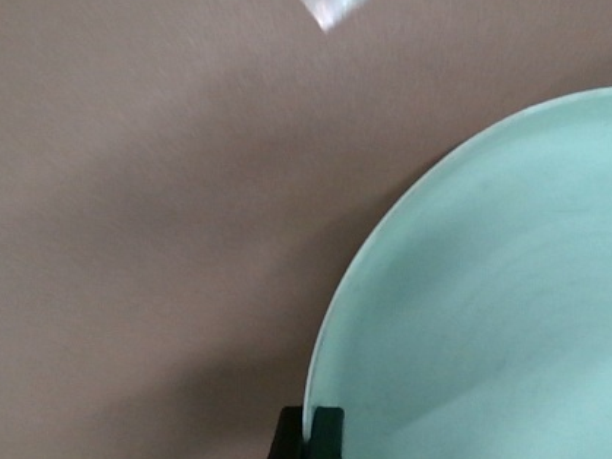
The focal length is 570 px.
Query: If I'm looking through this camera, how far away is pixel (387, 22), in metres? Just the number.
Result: 0.156
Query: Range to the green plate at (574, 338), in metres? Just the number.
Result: 0.173
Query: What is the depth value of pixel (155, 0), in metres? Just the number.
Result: 0.155
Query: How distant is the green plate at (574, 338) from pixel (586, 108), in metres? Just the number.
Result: 0.073
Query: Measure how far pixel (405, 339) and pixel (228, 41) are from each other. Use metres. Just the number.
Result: 0.099
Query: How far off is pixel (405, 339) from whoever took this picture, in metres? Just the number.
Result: 0.167
